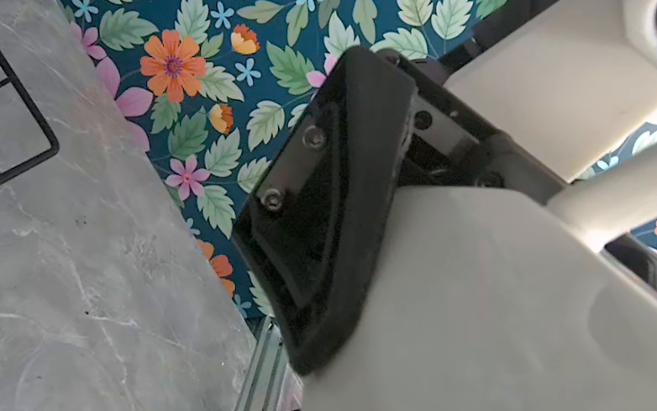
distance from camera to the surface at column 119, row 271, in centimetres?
The camera is 56.0 centimetres from the surface at column 119, row 271.

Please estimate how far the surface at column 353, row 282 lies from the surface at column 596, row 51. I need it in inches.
Approximately 4.4 inches.

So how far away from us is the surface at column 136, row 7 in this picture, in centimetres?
It's 71.7 centimetres away.

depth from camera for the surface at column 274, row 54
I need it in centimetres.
Depth: 72.4 centimetres.

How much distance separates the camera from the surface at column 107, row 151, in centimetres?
62.7 centimetres from the camera.

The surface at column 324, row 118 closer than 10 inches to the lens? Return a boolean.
true

